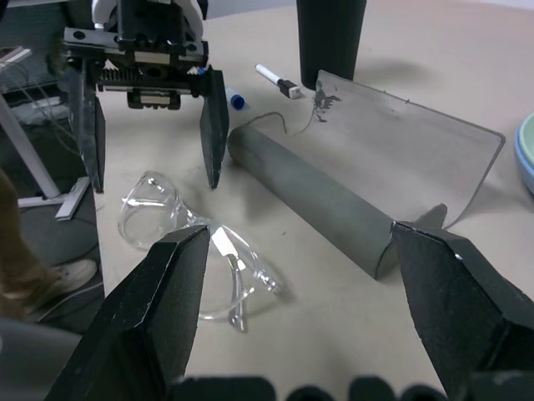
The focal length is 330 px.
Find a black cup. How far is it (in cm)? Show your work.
Position in the image: (329, 22)
Edges: (299, 45), (358, 45)
Apparent size = 358 - 299 = 59 px
Real size: about 6.1 cm
Distance from the camera = focal length * real size / apparent size = 330 * 6.1 / 59 = 34.1 cm
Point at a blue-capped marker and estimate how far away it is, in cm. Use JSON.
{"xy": [234, 98], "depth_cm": 33.9}
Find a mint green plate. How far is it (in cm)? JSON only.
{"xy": [527, 127], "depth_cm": 21.8}
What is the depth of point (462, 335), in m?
0.07
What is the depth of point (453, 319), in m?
0.07
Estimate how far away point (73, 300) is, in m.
1.02
